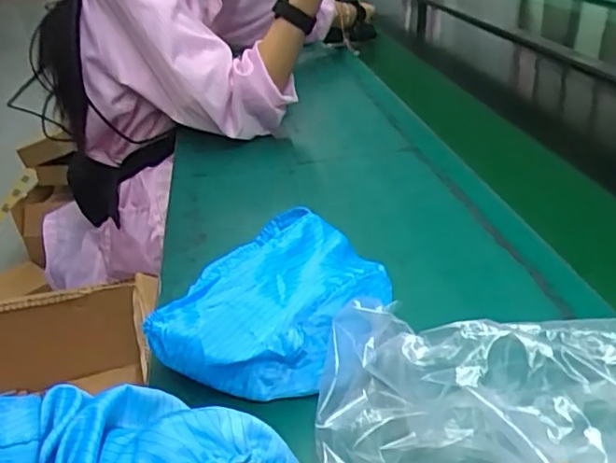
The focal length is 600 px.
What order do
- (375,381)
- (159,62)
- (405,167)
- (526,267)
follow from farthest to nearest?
1. (159,62)
2. (405,167)
3. (526,267)
4. (375,381)

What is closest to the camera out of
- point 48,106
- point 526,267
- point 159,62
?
point 526,267

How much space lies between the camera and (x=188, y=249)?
0.647 metres

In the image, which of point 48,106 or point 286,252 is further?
point 48,106

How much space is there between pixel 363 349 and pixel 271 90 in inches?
22.27

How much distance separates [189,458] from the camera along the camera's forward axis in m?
0.268

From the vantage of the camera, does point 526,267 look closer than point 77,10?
Yes

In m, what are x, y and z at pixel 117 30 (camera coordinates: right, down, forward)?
(-0.283, -0.298, 0.887)

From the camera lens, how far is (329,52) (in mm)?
1463

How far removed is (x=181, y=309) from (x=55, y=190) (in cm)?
189.9

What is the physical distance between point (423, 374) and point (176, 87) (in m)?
0.673

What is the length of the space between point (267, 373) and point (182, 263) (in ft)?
0.762

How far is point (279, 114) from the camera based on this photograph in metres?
0.901

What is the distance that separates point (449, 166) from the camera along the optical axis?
78.1 cm

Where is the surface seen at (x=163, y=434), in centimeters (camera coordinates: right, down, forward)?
(-6.7, 9.4, 27.8)

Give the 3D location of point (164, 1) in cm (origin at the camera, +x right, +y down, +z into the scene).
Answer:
(-21.0, -33.7, 87.5)

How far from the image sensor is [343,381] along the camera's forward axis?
0.390 metres

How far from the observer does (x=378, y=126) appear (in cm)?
96.0

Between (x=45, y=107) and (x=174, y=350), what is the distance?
3.119 feet

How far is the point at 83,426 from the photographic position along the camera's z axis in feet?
1.029

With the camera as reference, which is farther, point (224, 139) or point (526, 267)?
point (224, 139)

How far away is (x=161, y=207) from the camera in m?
1.090
